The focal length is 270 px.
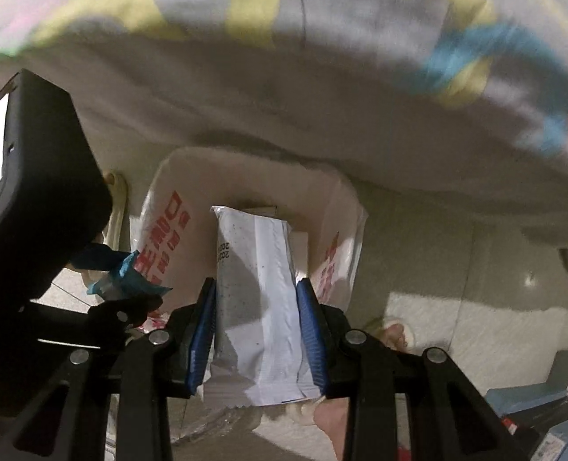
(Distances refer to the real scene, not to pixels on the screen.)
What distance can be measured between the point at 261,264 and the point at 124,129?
0.275m

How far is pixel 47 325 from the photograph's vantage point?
8.1 centimetres

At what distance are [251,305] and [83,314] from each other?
0.086 meters

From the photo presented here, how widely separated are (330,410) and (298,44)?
0.432 m

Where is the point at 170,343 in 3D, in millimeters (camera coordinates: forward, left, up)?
(71, 33, -34)

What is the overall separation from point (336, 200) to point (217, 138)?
0.142m

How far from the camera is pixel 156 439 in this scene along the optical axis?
3.9 cm

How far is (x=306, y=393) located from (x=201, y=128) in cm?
23.8

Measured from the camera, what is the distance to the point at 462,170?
6.46 inches

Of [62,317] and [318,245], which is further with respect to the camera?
[318,245]

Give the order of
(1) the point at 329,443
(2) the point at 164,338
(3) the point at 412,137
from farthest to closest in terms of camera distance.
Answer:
(1) the point at 329,443 > (3) the point at 412,137 > (2) the point at 164,338

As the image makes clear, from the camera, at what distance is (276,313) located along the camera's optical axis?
11.3 cm

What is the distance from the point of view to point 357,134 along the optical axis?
0.568 feet

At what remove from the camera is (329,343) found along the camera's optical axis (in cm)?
7.7

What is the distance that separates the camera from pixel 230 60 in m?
0.104

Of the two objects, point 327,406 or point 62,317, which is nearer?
point 62,317

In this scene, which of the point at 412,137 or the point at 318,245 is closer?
the point at 412,137

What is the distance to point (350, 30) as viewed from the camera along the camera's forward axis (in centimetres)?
7.5

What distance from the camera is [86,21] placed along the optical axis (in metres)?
0.071

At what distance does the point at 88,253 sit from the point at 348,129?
7.35 inches

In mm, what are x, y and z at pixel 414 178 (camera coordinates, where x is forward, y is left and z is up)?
(233, -123, 47)

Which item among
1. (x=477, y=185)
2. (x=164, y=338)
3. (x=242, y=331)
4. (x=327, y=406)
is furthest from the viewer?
(x=327, y=406)

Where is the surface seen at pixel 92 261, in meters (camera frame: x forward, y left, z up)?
(0.146, 0.124, -0.022)
